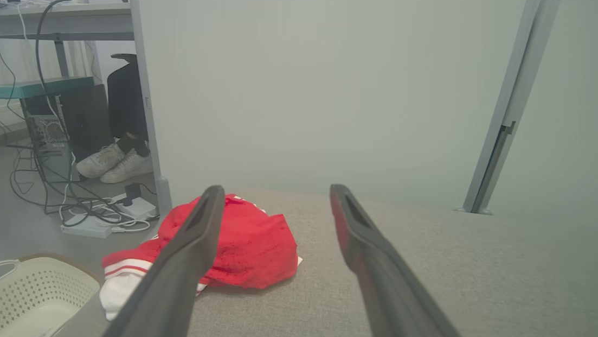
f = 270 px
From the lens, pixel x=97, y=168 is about 50.3 in away.
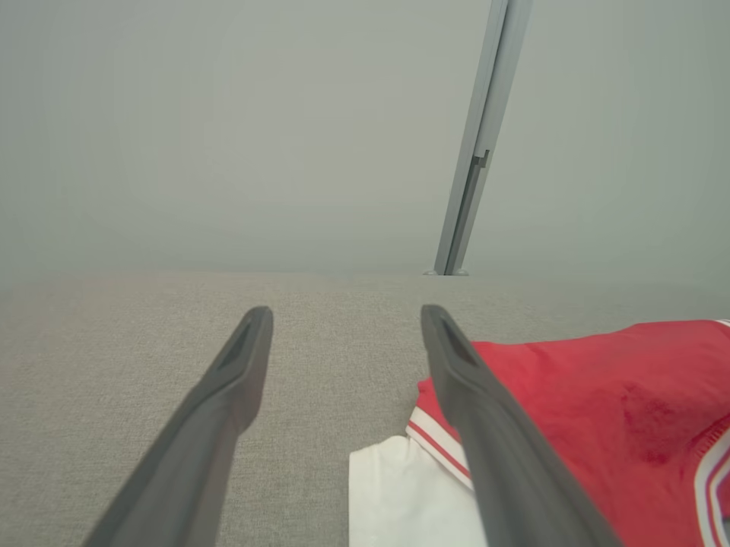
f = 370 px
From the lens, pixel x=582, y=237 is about 34.3 in away.
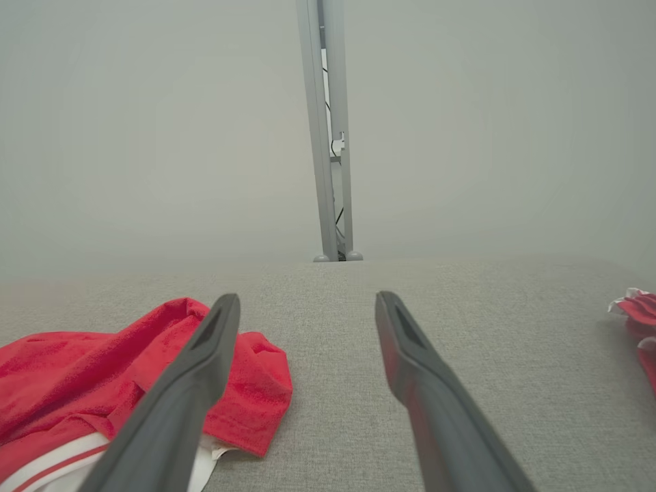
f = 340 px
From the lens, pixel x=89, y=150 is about 27.1 in away.
